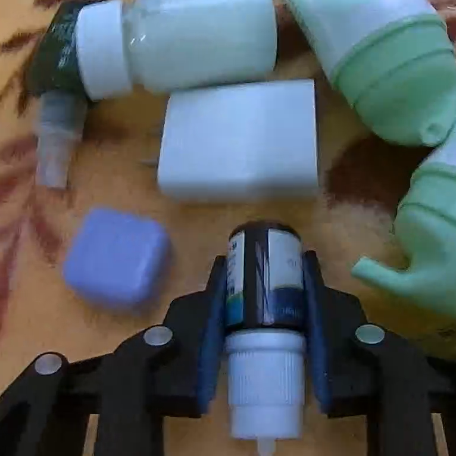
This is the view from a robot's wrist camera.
**Question:** the white block, width
In centimetres, please. Answer in JSON.
**Answer:** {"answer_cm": 5.1}

**Question:** How much distance separates the camera from the small dropper bottle (centimetres)? Answer in JSON.
**Answer:** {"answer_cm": 9.3}

**Question:** What distance separates the white block at pixel column 239, row 140 from the small dropper bottle at pixel column 261, row 302 (centimetres)? Answer in JSON.
**Answer:** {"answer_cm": 5.0}

**Question:** Could you estimate how far the white block is from the camera (centimetres)? Answer in JSON.
**Answer:** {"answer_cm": 11.4}

